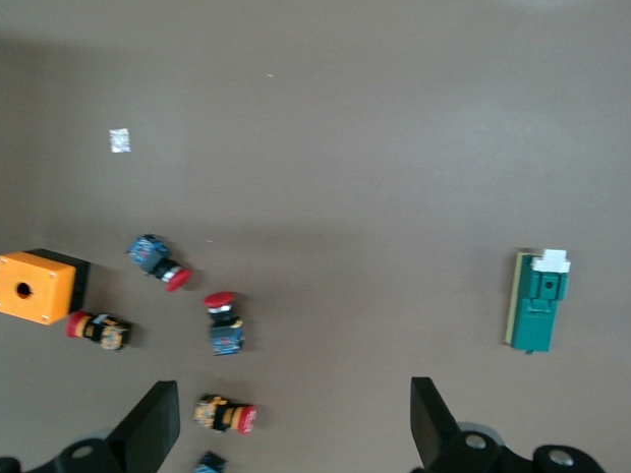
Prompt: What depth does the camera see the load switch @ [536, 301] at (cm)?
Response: 46.6 cm.

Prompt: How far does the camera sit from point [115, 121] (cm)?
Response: Somewhere near 51.6 cm.

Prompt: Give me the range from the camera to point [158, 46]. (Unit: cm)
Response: The camera is 49.8 cm from point [158, 46].

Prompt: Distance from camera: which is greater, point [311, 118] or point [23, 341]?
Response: It would be point [23, 341].

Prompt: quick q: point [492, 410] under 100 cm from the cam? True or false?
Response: True

